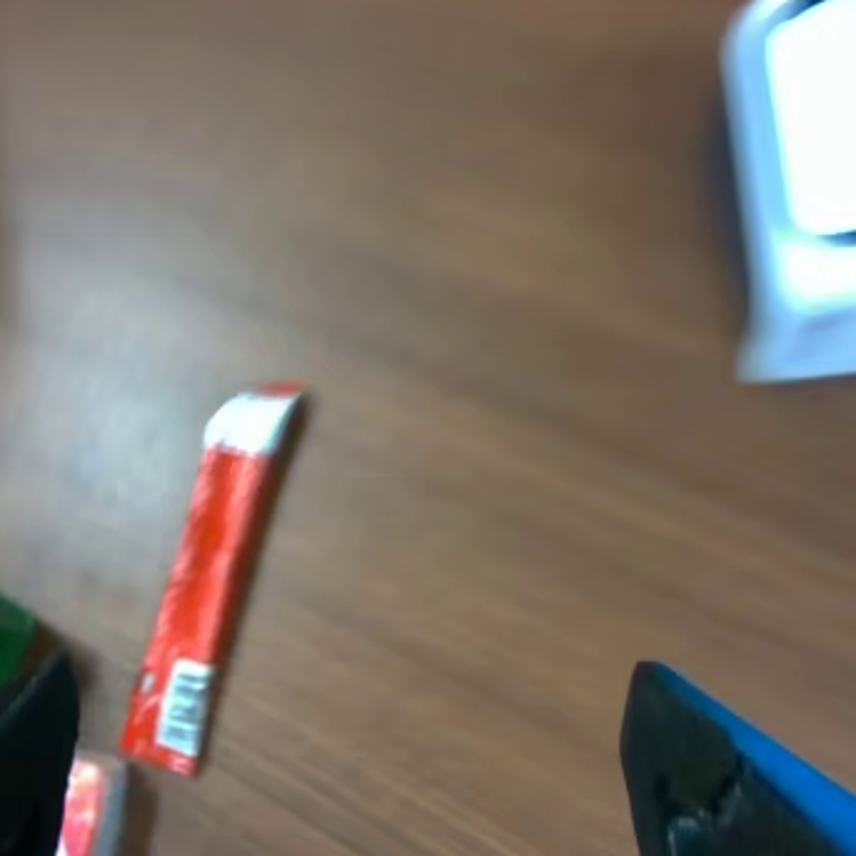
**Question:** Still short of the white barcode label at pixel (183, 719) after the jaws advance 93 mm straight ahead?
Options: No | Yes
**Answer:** Yes

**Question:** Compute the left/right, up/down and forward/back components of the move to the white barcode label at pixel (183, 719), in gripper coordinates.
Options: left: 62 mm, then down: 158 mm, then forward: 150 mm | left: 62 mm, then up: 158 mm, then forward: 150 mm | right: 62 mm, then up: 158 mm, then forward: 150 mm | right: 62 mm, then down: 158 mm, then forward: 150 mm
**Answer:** left: 62 mm, then down: 158 mm, then forward: 150 mm

